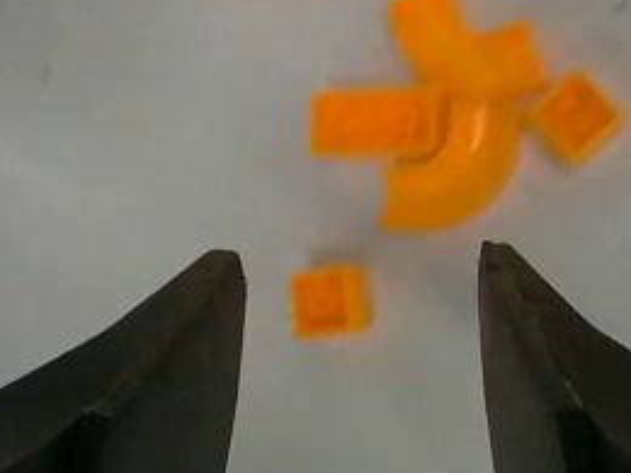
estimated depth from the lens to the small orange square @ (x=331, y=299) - 231 millimeters
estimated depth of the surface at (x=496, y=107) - 218 millimeters
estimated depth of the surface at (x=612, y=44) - 212 millimeters
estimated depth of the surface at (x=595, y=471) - 65 millimeters
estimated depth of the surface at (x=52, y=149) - 278 millimeters
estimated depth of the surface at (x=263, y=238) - 248 millimeters
